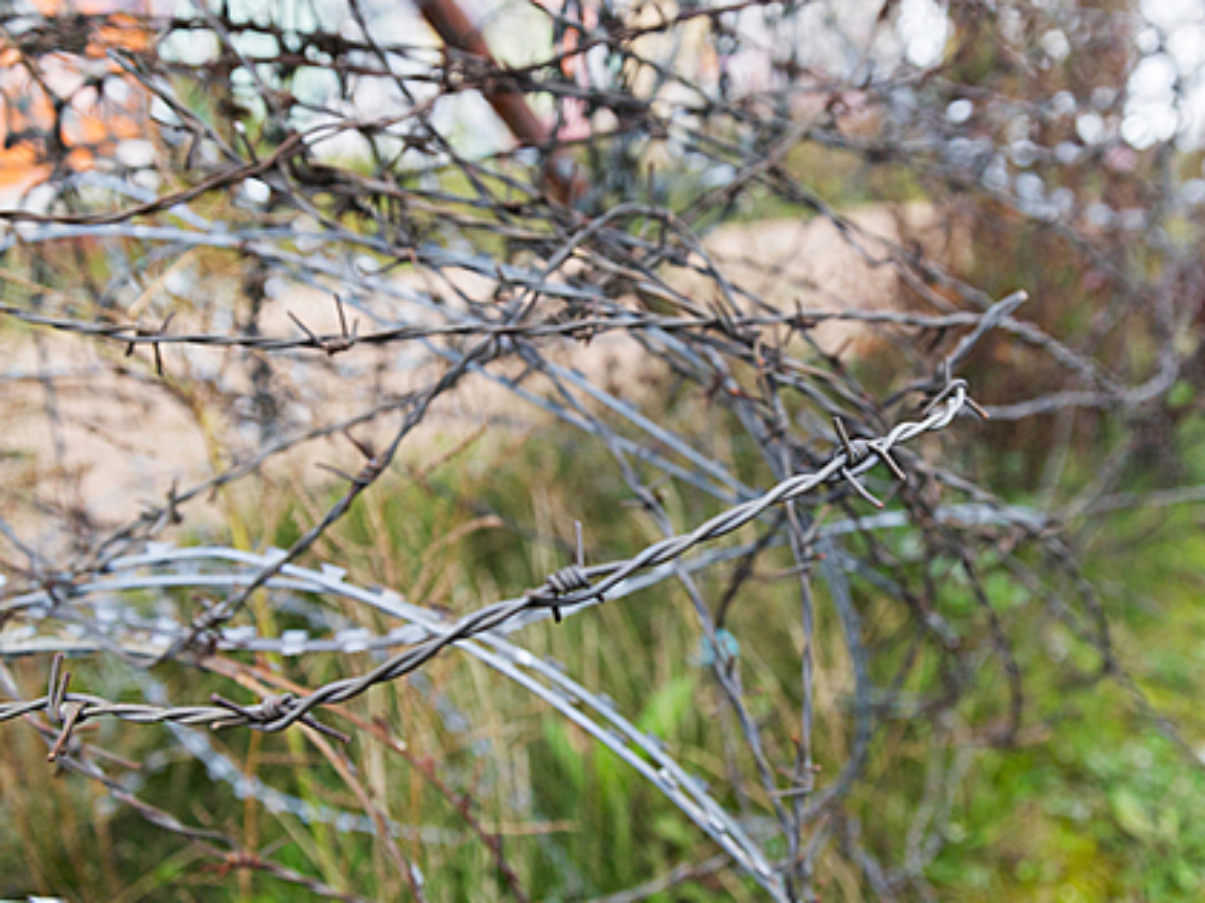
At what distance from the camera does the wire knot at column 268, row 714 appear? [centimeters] 28.8
